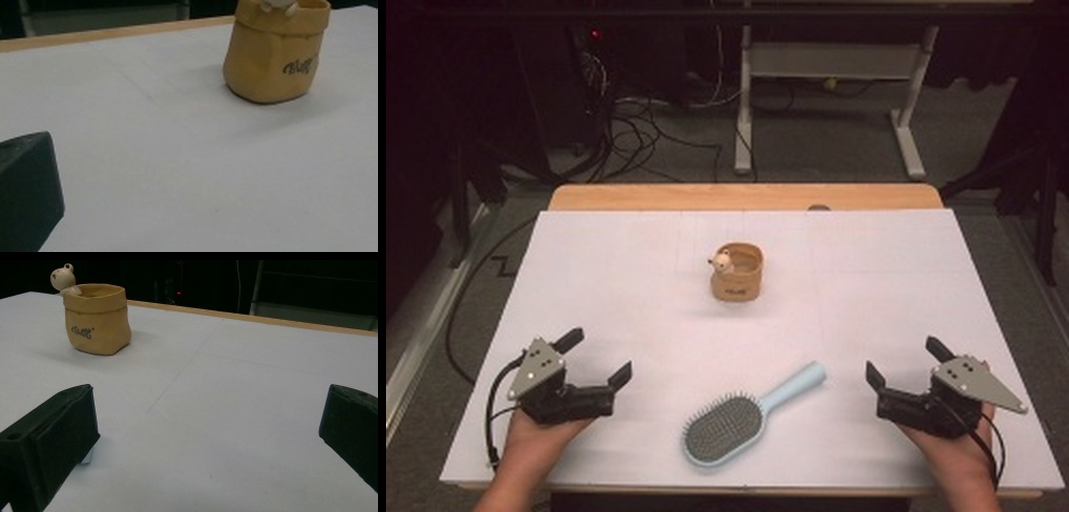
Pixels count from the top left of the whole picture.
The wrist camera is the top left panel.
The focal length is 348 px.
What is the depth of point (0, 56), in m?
0.336
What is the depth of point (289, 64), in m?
0.279
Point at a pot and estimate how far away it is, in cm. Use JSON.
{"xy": [276, 50], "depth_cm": 27.0}
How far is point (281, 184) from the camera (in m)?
0.215
